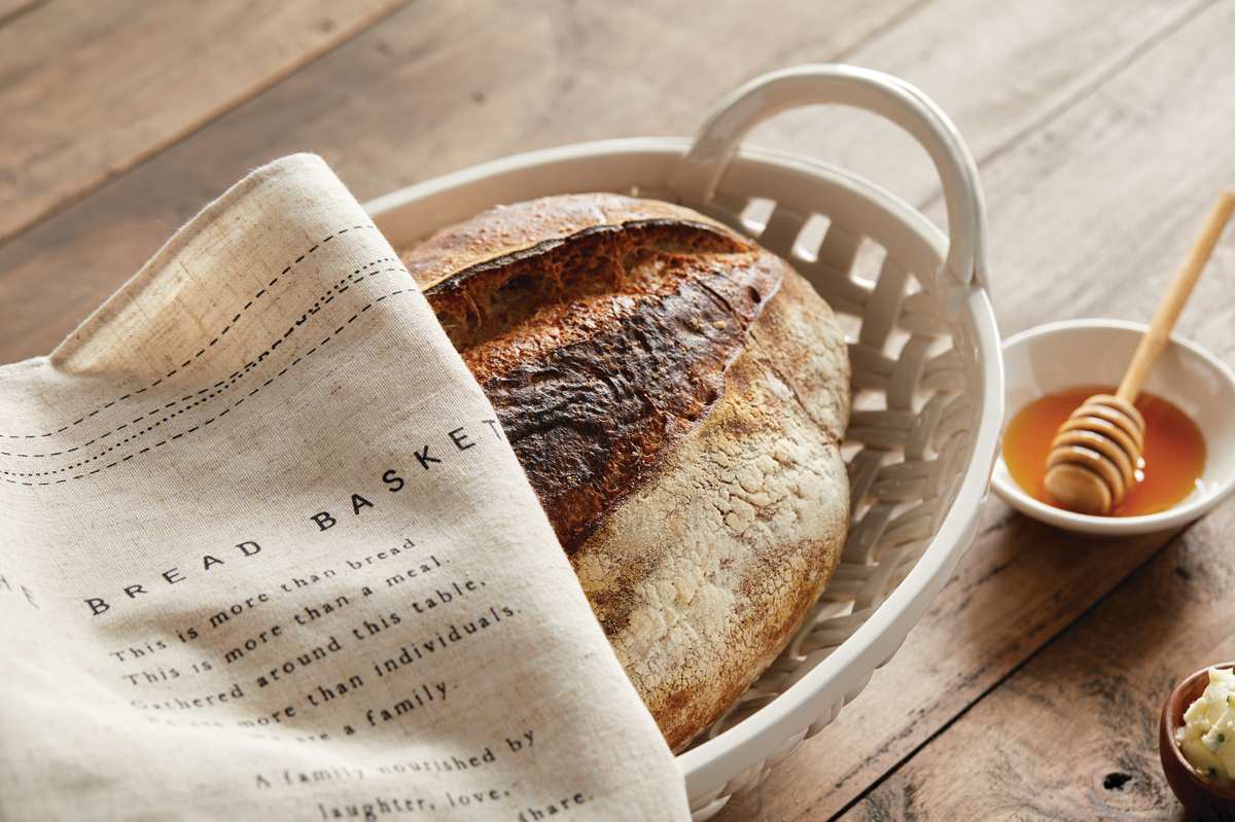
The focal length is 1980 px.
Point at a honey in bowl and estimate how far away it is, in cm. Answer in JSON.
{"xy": [1154, 469], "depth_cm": 90.0}
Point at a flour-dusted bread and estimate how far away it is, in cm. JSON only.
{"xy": [660, 426], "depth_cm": 77.5}
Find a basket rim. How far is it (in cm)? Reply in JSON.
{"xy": [938, 551], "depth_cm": 73.2}
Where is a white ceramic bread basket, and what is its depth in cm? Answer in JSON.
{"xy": [891, 362], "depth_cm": 90.4}
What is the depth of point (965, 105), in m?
1.106
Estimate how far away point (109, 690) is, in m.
0.645
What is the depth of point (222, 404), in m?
0.727
